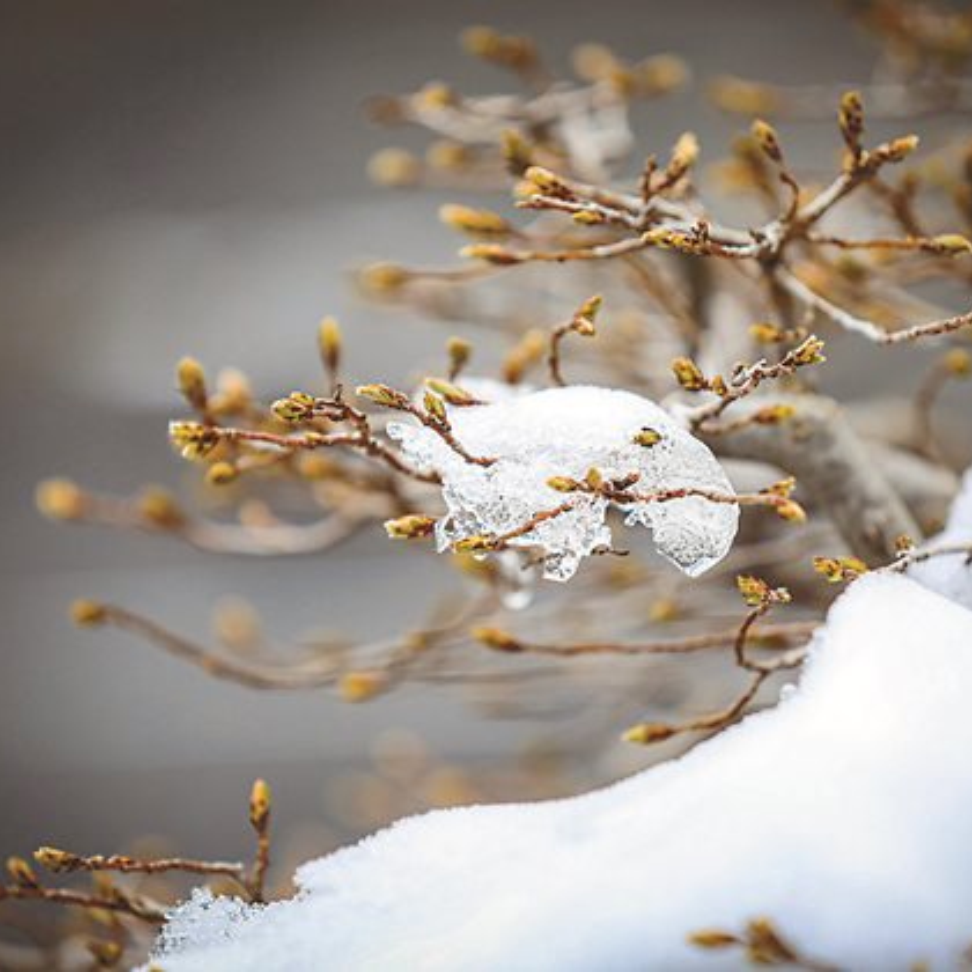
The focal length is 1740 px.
Give me the range from the camera to the point at x=825, y=461.
Answer: 0.439m
Let me know the depth of the point at x=940, y=644.
Answer: 0.370m
Measure the straight-line distance from the point at x=825, y=461 to the ice chunk at x=575, y=452.
Answer: 0.081m
Give me the direct distance from the point at x=940, y=644 to the point at x=690, y=461.
Answer: 0.070m
Distance of the ice chunk at x=575, y=452 from the lens?
Answer: 0.389m
how far away is the point at x=912, y=695 from the camera in this shot
Answer: 0.360m
Checking: how far is the point at x=690, y=461 from my camera right now?
Answer: 0.396m
